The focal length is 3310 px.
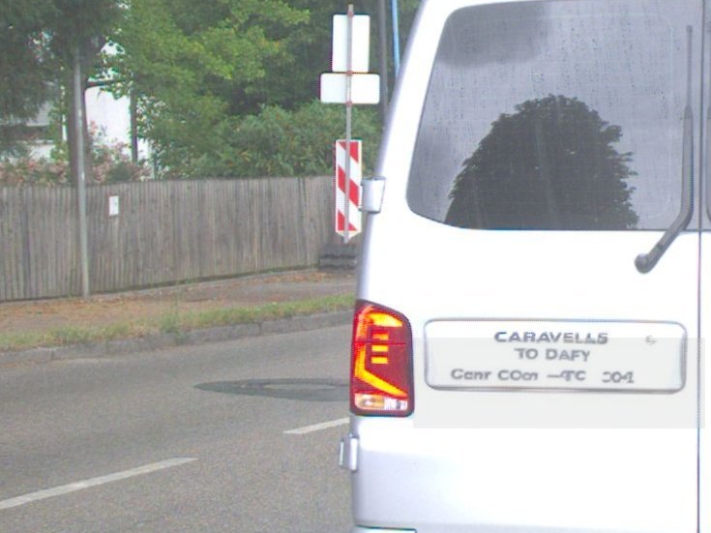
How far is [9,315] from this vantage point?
87.6 feet

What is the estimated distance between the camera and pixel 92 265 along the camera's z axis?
96.9 feet

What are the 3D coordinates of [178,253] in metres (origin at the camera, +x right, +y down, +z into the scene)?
(-1.67, -0.12, 31.43)

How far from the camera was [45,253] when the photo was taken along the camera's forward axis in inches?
1131

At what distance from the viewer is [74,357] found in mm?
22957

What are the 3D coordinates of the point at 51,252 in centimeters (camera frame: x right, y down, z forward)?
(-262, -12, 2875)

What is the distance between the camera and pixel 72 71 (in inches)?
1142

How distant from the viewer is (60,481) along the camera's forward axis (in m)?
15.3

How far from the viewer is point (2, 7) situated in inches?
1083

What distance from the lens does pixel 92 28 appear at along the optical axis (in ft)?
94.2

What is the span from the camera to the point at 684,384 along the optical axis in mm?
7963
